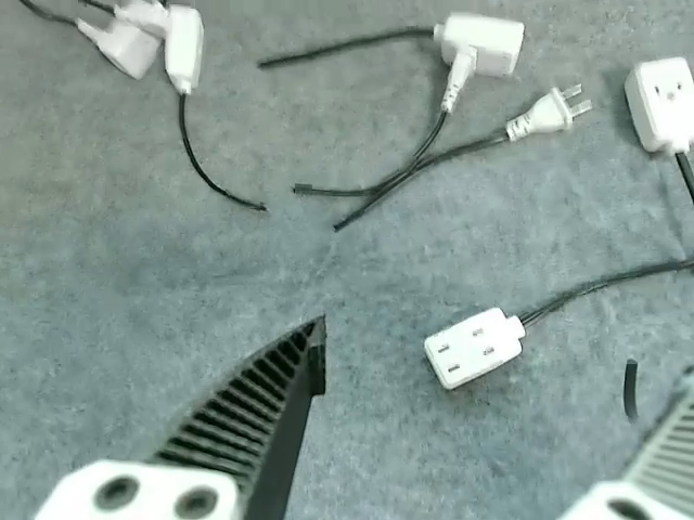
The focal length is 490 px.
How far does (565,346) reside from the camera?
28.4 cm

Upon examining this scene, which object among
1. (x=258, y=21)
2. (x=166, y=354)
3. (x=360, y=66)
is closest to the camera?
(x=166, y=354)

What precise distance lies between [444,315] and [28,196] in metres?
0.324

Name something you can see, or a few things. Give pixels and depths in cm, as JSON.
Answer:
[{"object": "outlet socket", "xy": [474, 347], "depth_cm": 27.4}]

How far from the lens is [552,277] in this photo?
293 mm

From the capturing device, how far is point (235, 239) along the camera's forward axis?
0.337 meters

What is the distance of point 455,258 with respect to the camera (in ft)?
1.005

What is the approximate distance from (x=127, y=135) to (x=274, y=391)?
333mm

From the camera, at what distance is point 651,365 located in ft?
0.898

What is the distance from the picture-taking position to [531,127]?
31.1 centimetres

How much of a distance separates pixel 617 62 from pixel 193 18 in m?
0.295

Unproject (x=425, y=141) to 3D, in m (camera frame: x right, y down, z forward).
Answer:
(0.052, -0.079, 0.322)

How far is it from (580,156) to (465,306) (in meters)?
0.119

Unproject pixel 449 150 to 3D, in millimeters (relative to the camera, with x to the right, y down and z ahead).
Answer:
(68, -73, 324)

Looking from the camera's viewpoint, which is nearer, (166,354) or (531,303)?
(531,303)

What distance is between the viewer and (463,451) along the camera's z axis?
28.1 cm

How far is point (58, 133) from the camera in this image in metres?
0.387

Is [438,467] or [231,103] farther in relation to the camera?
[231,103]
